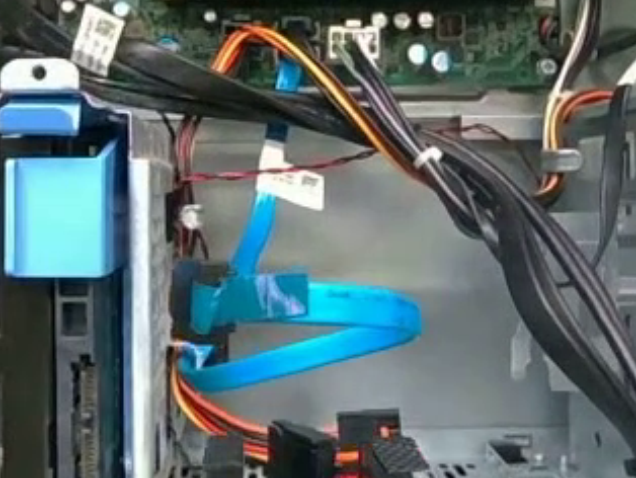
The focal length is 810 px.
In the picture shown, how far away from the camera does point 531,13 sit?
322mm

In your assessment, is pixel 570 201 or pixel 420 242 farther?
pixel 420 242

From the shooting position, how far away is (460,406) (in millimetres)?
349

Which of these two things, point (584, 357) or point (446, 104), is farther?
point (446, 104)

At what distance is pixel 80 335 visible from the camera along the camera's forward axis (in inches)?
7.17

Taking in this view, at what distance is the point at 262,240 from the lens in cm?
26.8

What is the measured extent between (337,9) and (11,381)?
0.636ft

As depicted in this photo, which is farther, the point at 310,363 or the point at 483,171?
the point at 483,171

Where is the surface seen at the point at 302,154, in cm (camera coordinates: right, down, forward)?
(-0.6, -3.0, 28.9)

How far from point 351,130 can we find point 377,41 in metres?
0.04

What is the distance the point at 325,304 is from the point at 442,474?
0.12m

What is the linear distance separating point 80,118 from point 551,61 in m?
0.21

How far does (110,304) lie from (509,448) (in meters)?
0.21

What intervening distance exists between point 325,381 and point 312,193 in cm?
10.0

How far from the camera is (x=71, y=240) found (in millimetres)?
175

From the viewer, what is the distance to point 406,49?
31.7 cm

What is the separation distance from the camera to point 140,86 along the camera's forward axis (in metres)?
0.25

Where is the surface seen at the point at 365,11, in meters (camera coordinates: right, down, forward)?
(0.019, -0.089, 0.311)

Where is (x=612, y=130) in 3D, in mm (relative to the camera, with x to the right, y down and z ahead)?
(92, -34, 258)

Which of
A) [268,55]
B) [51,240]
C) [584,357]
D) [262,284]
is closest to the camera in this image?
[51,240]

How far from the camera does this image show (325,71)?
0.875 feet

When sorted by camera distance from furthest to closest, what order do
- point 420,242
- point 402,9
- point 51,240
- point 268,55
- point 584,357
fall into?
point 420,242, point 402,9, point 268,55, point 584,357, point 51,240

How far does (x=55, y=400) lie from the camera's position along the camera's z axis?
0.599 ft
